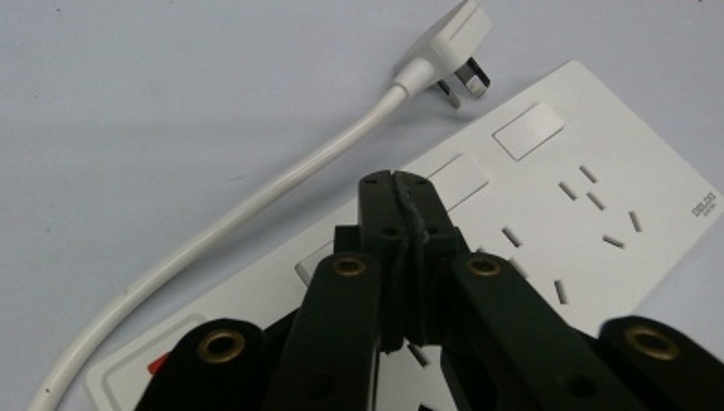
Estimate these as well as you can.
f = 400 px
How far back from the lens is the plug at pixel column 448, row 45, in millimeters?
154
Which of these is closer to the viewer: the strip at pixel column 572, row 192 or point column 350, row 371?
point column 350, row 371
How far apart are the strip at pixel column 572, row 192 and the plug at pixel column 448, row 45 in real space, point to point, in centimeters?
7.3
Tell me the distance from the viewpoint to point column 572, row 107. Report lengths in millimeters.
161
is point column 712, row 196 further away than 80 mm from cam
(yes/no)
yes
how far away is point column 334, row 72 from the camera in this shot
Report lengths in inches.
7.3
